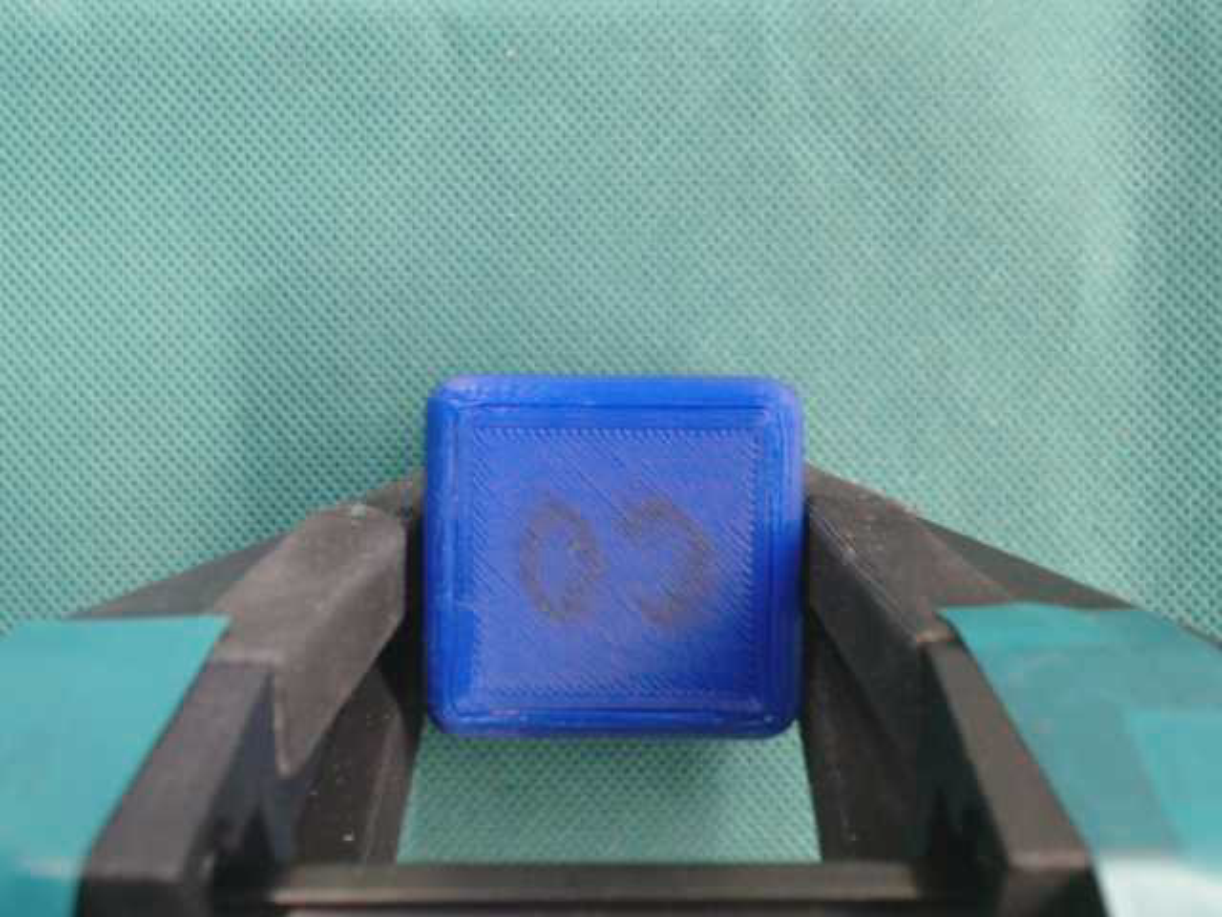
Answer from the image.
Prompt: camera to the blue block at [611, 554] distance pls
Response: 12.7cm.

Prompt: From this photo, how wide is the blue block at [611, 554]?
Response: 4.0cm.

